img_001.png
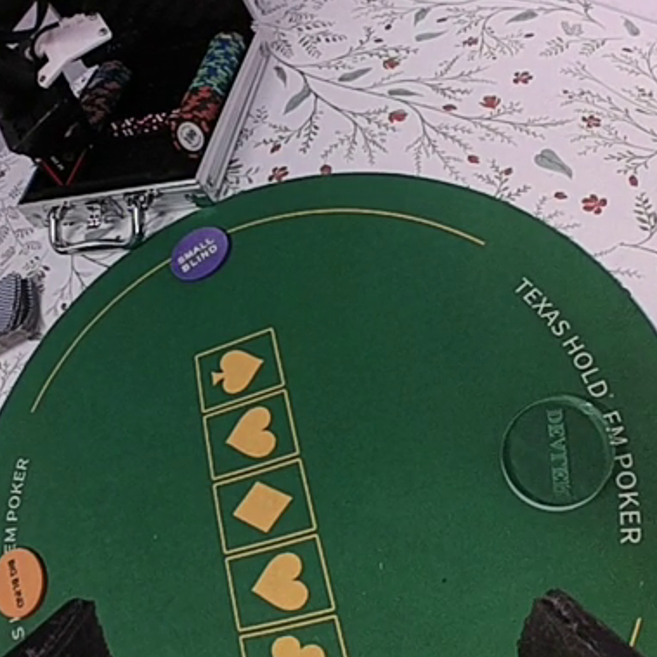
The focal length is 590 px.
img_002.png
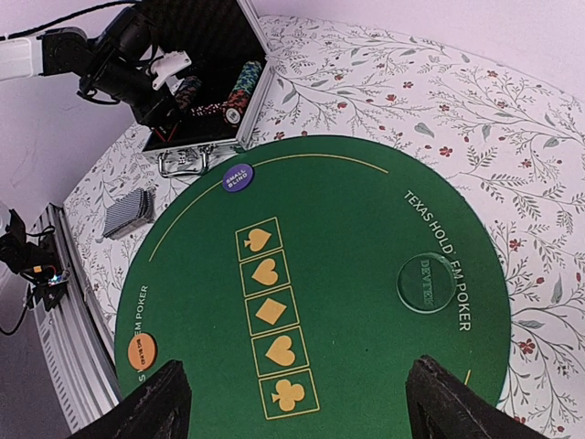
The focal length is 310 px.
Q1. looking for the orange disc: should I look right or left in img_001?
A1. left

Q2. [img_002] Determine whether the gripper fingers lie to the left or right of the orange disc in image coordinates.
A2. right

